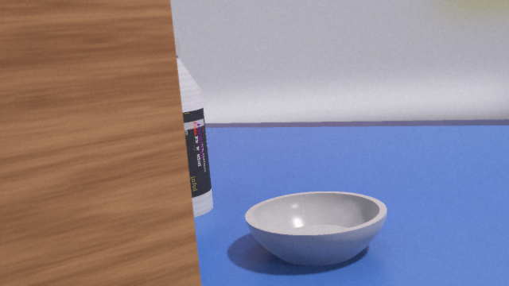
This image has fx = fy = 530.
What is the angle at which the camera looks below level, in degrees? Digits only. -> 10
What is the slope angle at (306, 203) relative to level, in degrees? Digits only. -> 67
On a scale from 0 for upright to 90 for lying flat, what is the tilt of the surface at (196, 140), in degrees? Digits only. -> 0
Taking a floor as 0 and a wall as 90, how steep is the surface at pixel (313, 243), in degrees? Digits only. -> 71
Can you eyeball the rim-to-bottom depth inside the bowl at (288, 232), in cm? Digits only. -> 1.8
